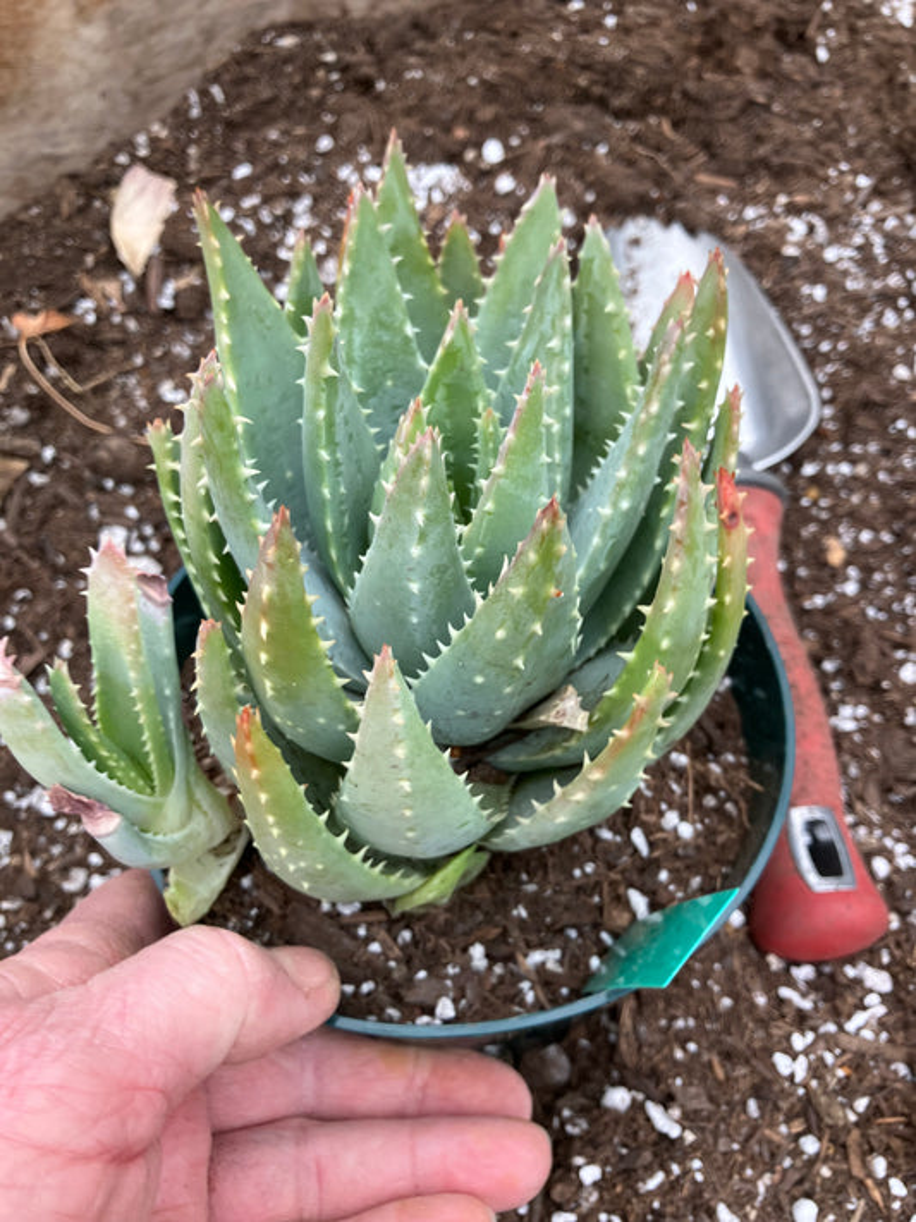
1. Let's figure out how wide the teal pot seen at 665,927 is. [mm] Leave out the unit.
163
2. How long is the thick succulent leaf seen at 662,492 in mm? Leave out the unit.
97
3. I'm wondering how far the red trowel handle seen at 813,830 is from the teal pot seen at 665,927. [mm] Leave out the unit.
81
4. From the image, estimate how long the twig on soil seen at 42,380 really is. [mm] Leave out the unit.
56
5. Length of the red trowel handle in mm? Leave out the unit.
136
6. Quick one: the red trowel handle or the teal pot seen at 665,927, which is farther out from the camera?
red trowel handle
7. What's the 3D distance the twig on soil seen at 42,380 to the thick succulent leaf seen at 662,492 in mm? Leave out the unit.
234
